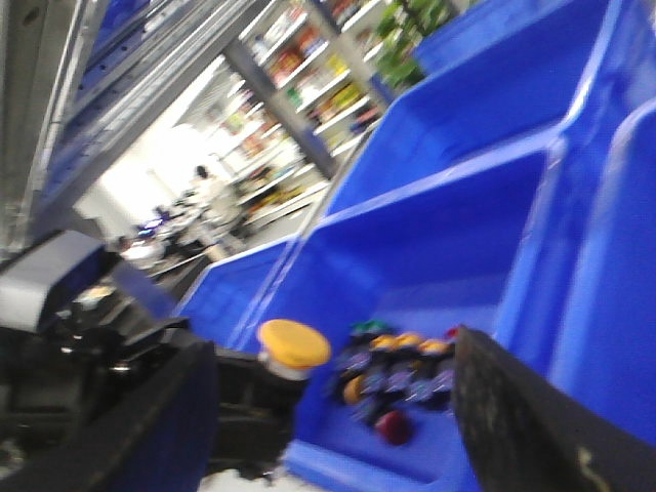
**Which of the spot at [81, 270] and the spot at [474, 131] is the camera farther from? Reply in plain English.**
Of the spot at [81, 270] and the spot at [474, 131], the one sitting further away is the spot at [474, 131].

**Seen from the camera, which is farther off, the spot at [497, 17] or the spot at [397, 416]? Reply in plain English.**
Of the spot at [497, 17] and the spot at [397, 416], the camera is farther from the spot at [497, 17].

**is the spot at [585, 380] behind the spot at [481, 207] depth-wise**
no

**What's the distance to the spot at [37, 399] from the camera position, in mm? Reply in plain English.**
Relative to the camera, the spot at [37, 399] sits at a depth of 239 millimeters.

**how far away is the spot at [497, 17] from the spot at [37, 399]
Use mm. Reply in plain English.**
From the spot at [37, 399] to the spot at [497, 17] it is 1548 millimeters.

